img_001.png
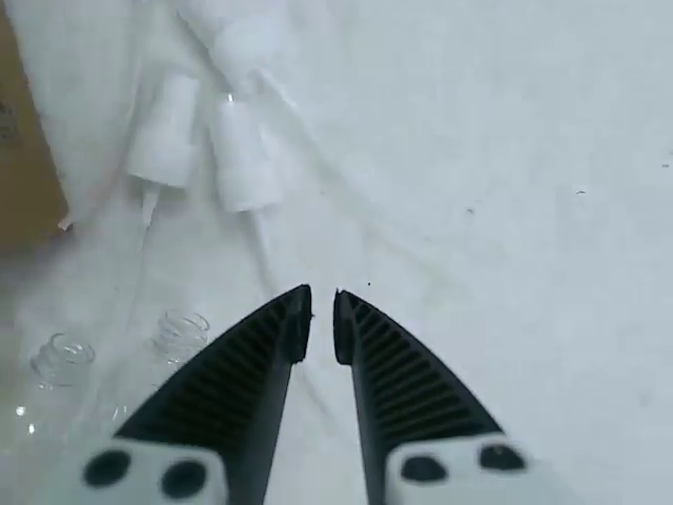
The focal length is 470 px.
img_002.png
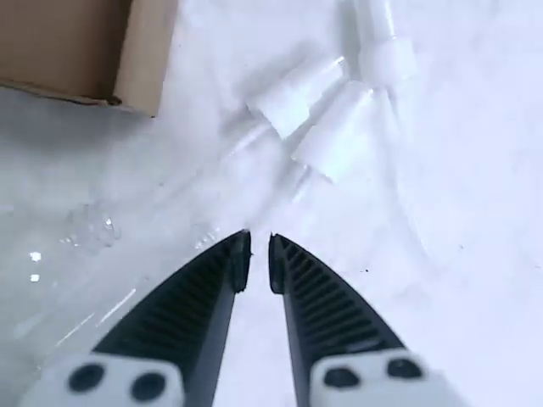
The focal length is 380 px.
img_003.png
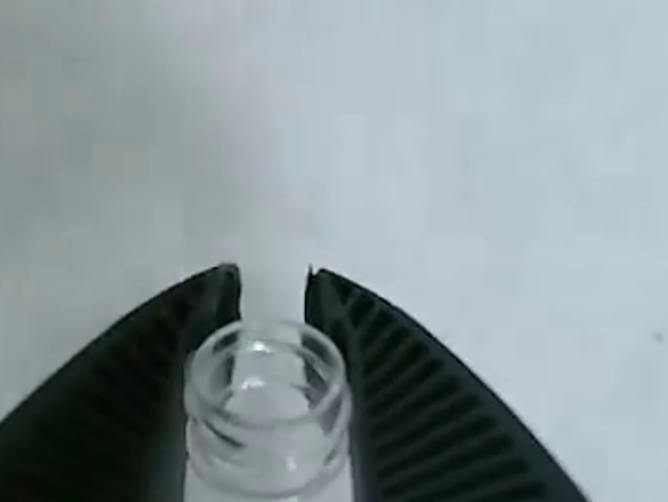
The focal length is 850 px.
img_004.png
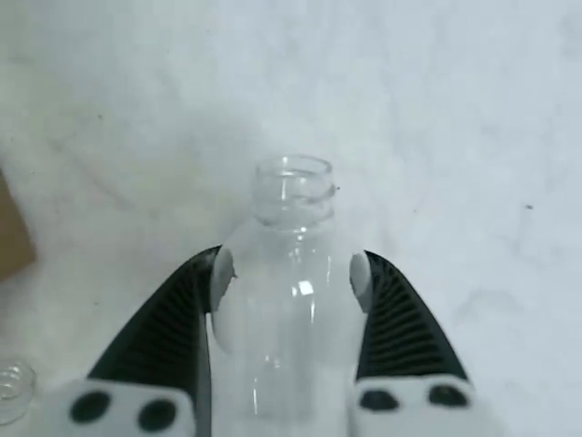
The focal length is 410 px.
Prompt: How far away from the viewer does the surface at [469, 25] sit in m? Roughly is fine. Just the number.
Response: 0.12

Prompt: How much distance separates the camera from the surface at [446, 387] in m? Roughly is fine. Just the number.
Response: 0.08

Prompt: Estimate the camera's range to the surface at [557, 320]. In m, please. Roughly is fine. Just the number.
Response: 0.15

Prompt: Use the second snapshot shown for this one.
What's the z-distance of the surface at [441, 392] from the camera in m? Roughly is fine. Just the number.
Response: 0.07

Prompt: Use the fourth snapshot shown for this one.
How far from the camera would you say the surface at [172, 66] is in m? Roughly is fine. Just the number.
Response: 0.13

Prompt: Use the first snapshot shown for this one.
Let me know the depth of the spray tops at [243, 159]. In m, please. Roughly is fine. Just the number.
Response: 0.18

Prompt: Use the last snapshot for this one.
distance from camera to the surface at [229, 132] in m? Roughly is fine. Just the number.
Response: 0.13

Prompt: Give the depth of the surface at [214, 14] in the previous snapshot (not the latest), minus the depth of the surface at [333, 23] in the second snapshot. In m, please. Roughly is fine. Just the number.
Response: -0.05

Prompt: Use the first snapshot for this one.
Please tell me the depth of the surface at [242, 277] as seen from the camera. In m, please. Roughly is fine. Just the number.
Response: 0.20

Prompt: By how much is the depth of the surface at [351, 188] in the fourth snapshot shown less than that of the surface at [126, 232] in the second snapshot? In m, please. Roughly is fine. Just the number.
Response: 0.04

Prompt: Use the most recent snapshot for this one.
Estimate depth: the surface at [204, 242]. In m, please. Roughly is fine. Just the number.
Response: 0.14

